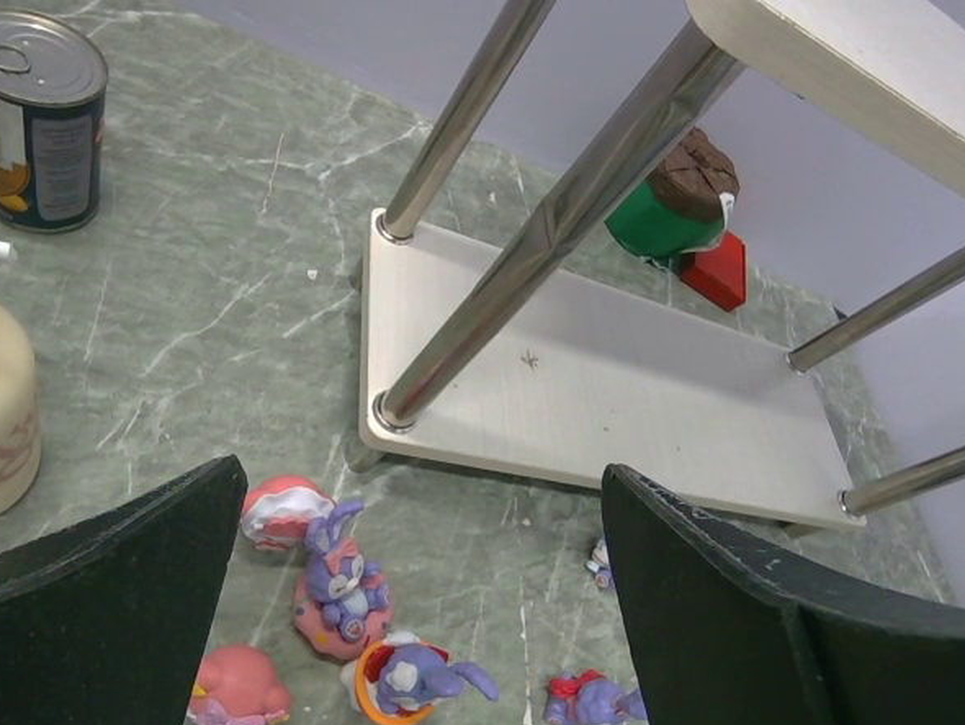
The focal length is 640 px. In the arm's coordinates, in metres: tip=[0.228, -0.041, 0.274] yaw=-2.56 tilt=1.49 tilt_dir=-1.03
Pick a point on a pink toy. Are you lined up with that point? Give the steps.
Pink toy: pixel (241, 699)
Where the gripper would land, going straight down: (223, 651)
Error right in the image ≈ 0.012 m
Error up in the image ≈ -0.020 m
Image right, in the arm's axes = (cos(yaw), sin(yaw)) = (cos(-2.56), sin(-2.56)) = (-0.836, -0.549)
Image up, in the arm's axes = (-sin(yaw), cos(yaw)) = (0.549, -0.836)
Move = error right × image right + error up × image up = 0.012 × (-0.836, -0.549) + (-0.020) × (0.549, -0.836) = (-0.021, 0.010) m
Target = tip + move = (0.228, -0.041) + (-0.021, 0.010) = (0.207, -0.031) m
Distance to move = √((-0.021)² + 0.010²) = 0.023 m
Lined up (within 0.02 m)? 0.023 ≥ 0.02, so no
